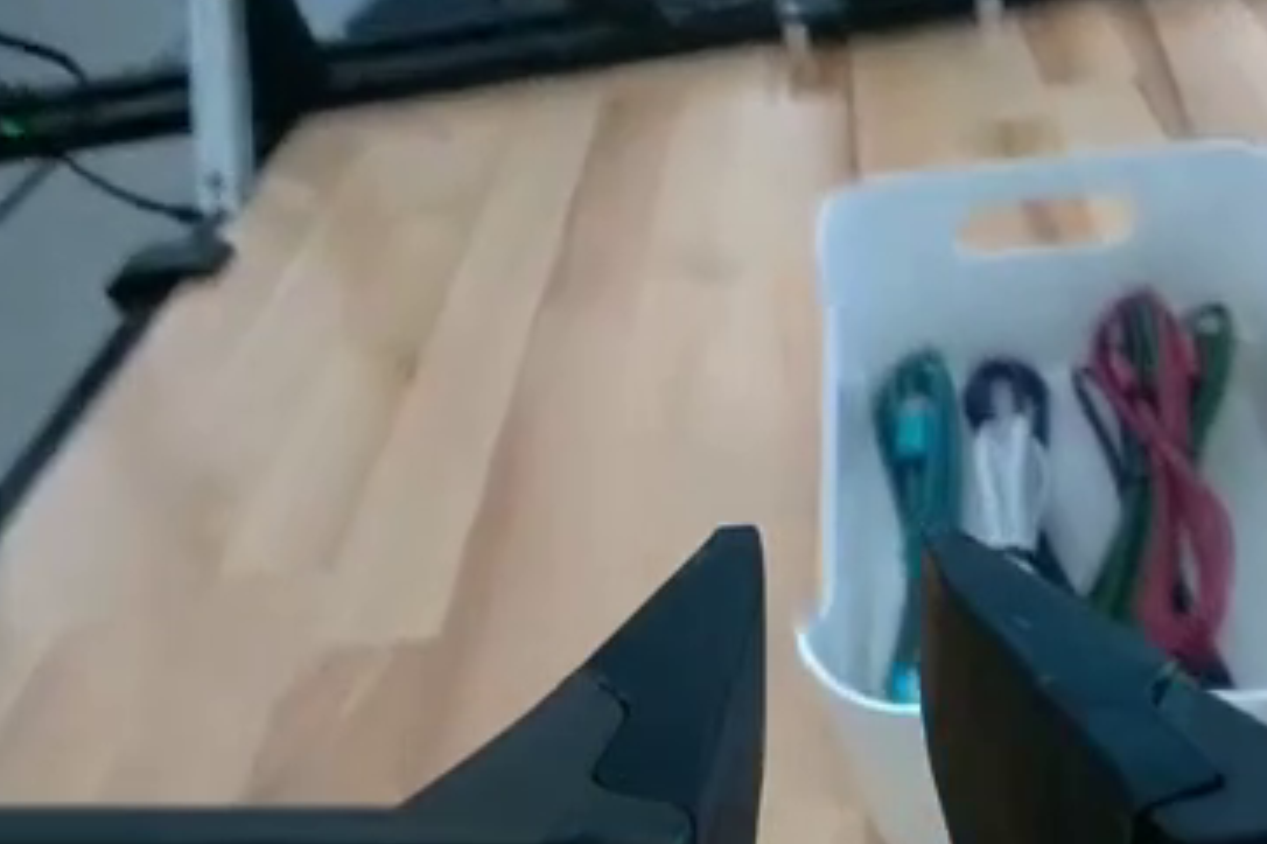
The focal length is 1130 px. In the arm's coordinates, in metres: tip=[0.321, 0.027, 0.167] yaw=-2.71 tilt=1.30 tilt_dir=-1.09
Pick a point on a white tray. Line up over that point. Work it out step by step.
White tray: pixel (1174, 159)
Going straight down, the gripper lands: below the image
Offset right in the image ≈ 0.105 m
Offset up in the image ≈ 0.229 m
Image right, in the arm's axes = (cos(yaw), sin(yaw)) = (cos(-2.71), sin(-2.71)) = (-0.908, -0.418)
Image up, in the arm's axes = (-sin(yaw), cos(yaw)) = (0.418, -0.908)
Move = offset right × image right + offset up × image up = 0.105 × (-0.908, -0.418) + 0.229 × (0.418, -0.908) = (0.000, -0.252) m
New position = tip + move = (0.321, 0.027) + (0.000, -0.252) = (0.321, -0.225) m
Distance to move = √(0.000² + (-0.252)²) = 0.252 m
Lined up to begin with (within 0.02 m)? 0.252 ≥ 0.02, so no
